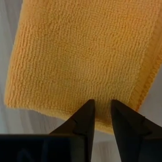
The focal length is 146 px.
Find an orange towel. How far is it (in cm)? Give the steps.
Position in the image: (87, 54)
Edges: (15, 37), (159, 68)
Span in pixels = √((159 - 15)² + (68 - 37)²) = 147 px
Actual span ≈ 10.5 cm
Depth = focal length · actual span / span in pixels = 146 · 10.5 / 147 = 10.4 cm
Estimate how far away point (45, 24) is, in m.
0.10
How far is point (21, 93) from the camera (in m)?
0.10
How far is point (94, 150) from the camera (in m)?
0.13
